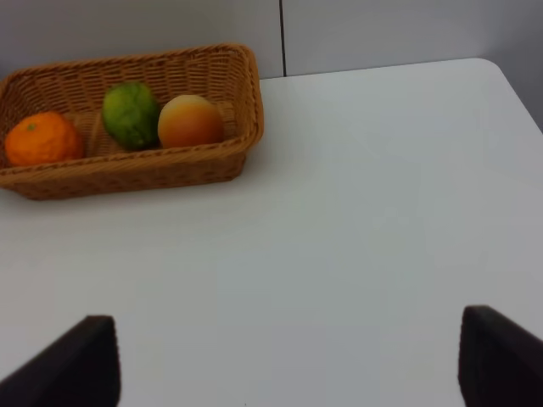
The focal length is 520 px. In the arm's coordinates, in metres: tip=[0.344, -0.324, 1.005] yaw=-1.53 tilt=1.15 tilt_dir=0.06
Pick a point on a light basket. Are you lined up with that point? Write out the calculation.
Light basket: at (126, 174)
Where the gripper would land, going straight down: below the picture
Error right in the picture ~ -0.143 m
Error up in the picture ~ 0.318 m
Picture right, in the arm's axes = (cos(yaw), sin(yaw)) = (cos(-1.53), sin(-1.53)) = (0.041, -0.999)
Picture up, in the arm's axes = (-sin(yaw), cos(yaw)) = (0.999, 0.041)
Move = error right * picture right + error up * picture up = -0.143 * (0.041, -0.999) + 0.318 * (0.999, 0.041) = (0.312, 0.156) m
New position = tip + move = (0.344, -0.324) + (0.312, 0.156) = (0.656, -0.168) m
Distance to move = sqrt(0.312**2 + 0.156**2) = 0.349 m
Lined up (within 0.02 m)? 0.349 >= 0.02, so no
